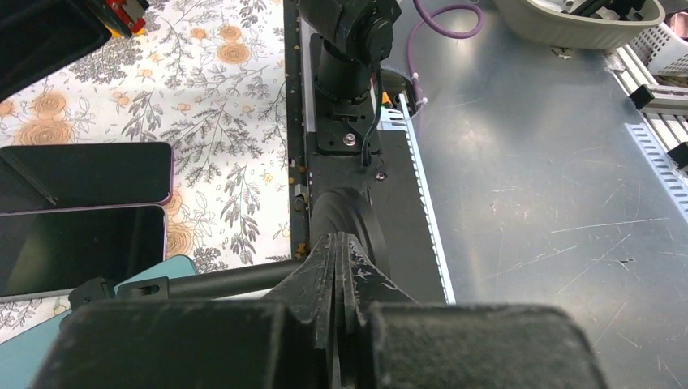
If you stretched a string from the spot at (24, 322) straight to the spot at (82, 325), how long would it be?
The vector from the spot at (24, 322) to the spot at (82, 325) has a length of 322 mm.
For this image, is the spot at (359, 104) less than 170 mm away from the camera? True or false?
false
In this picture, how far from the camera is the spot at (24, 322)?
The distance between the lens and the spot at (24, 322) is 258 mm.
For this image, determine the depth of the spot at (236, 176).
The spot at (236, 176) is at a depth of 352 mm.
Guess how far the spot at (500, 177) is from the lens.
Looking through the camera, the spot at (500, 177) is about 410 mm away.
